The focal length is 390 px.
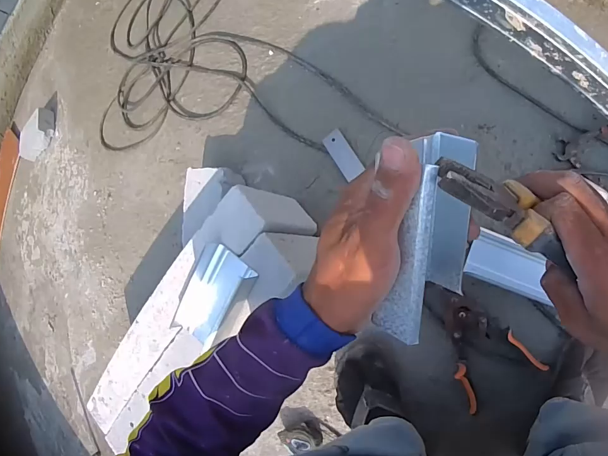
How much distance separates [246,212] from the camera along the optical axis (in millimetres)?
503

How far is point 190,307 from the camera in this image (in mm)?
536

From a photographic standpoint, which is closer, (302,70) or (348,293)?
(348,293)

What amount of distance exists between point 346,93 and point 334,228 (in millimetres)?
498

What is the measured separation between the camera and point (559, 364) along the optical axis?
49.0 centimetres

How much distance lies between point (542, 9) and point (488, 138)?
285 millimetres

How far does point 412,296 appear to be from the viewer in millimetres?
234

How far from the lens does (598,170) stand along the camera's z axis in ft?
1.588

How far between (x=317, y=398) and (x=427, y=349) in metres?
0.232

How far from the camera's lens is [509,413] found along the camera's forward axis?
50.9 centimetres

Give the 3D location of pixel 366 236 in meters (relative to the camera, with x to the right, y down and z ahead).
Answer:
(0.033, 0.005, 0.205)

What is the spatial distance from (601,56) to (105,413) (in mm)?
978

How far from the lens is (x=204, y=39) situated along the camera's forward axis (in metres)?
0.796

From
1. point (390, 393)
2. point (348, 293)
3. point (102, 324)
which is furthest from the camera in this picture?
point (102, 324)

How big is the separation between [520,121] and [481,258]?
23.9 centimetres

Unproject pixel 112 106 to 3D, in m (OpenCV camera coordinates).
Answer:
(-0.537, -0.319, 0.922)

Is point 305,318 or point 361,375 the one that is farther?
point 361,375

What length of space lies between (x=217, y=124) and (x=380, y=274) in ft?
2.141

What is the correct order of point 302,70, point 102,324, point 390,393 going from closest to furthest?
point 390,393 < point 302,70 < point 102,324

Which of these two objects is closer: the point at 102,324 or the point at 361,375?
the point at 361,375

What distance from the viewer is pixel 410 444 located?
47.0 cm

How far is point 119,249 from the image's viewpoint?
0.893 metres

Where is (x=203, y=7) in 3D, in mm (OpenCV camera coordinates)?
(-273, -518, 803)
